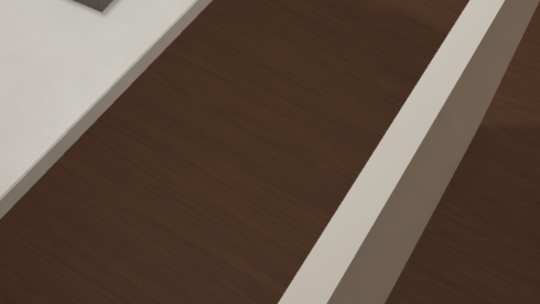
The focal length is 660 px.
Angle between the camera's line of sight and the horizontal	56°
